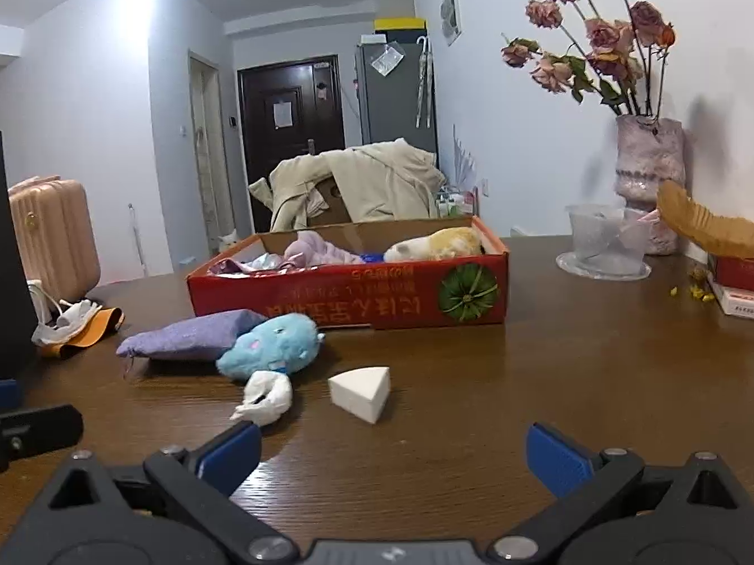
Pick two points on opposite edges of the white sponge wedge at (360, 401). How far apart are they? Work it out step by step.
Physical size ~ 3.8 cm
Edge pixels: (357, 369), (363, 421)
Size in the image = sqrt((363 - 357)**2 + (421 - 369)**2) = 52 px
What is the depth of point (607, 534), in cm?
5.4
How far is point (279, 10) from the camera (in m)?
3.42
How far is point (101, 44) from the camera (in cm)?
188.8
